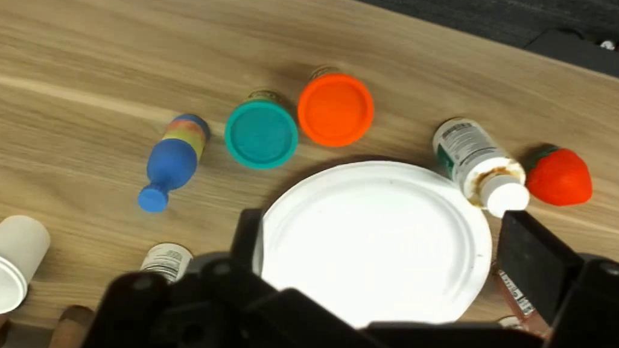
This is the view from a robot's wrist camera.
Depth estimate for the white plate @ (381, 239), please. Use a full sentence. Answer: Looking through the camera, the white plate @ (381, 239) is about 41.0 cm away.
Depth estimate for pixel (133, 123), please. Use a full sentence. Answer: Looking through the camera, pixel (133, 123) is about 35.6 cm away.
Depth estimate for pixel (294, 199), please. Use a full sentence. Answer: Looking through the camera, pixel (294, 199) is about 37.3 cm away.
Depth estimate for pixel (584, 215), please. Use a full sentence. Answer: Looking through the camera, pixel (584, 215) is about 41.1 cm away.
Depth estimate for pixel (52, 28), please. Use a full sentence. Answer: Looking through the camera, pixel (52, 28) is about 31.9 cm away.
Depth estimate for pixel (401, 253), please. Use a full sentence. Answer: Looking through the camera, pixel (401, 253) is about 41.9 cm away.
what depth is pixel (315, 57) at
Use a full sentence. Answer: Pixel (315, 57) lies at roughly 33.6 cm from the camera.
